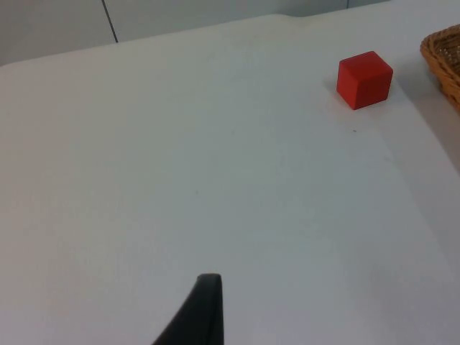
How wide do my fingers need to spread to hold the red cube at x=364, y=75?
7.4 cm

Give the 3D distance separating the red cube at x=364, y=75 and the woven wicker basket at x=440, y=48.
10.9 cm

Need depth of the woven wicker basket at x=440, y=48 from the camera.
56.5 cm

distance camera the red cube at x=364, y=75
54.7 cm

